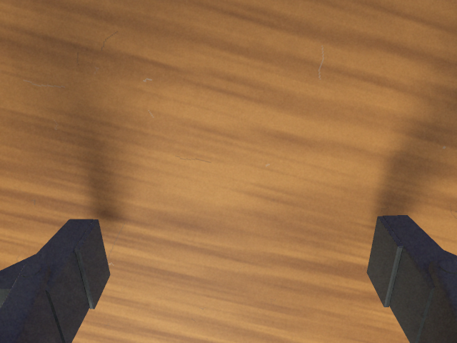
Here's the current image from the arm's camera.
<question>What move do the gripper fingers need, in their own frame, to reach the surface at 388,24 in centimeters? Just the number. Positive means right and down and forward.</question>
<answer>[+4.2, -7.0, +1.0]</answer>
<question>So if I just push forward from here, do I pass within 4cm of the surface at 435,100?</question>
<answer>no</answer>
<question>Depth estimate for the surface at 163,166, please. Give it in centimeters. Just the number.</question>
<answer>11.9</answer>
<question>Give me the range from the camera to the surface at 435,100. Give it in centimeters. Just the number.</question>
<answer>10.7</answer>
